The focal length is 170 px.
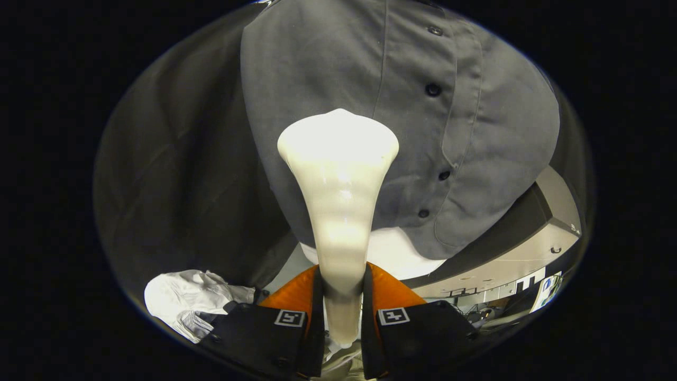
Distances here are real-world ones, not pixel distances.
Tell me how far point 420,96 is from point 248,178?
894 millimetres

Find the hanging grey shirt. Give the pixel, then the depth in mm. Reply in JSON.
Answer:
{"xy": [476, 132], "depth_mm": 124}

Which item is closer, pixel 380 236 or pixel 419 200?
pixel 419 200

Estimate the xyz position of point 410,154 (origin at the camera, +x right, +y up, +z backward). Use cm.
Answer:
(6.9, 5.0, -16.4)

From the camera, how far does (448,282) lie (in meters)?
0.38

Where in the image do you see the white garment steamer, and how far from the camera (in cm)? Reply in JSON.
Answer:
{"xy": [338, 211], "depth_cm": 11.8}

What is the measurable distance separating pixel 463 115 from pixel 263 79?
0.654 feet

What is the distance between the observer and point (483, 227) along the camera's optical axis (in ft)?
0.69

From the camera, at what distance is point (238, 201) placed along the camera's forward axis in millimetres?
770

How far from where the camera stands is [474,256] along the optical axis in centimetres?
26.9

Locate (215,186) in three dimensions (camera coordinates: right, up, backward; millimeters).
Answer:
(-567, 58, -614)

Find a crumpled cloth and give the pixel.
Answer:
[180, 296]

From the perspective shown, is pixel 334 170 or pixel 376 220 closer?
pixel 334 170

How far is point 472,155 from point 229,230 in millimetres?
954

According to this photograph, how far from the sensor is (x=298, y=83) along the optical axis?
124 mm

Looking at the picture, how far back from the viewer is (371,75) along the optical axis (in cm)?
11.4

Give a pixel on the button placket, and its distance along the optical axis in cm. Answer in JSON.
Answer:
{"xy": [433, 90], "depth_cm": 11.1}

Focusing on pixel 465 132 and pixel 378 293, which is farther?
pixel 465 132

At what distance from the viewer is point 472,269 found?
267 millimetres

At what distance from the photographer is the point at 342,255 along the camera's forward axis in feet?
0.38

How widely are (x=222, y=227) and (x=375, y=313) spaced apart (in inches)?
34.13
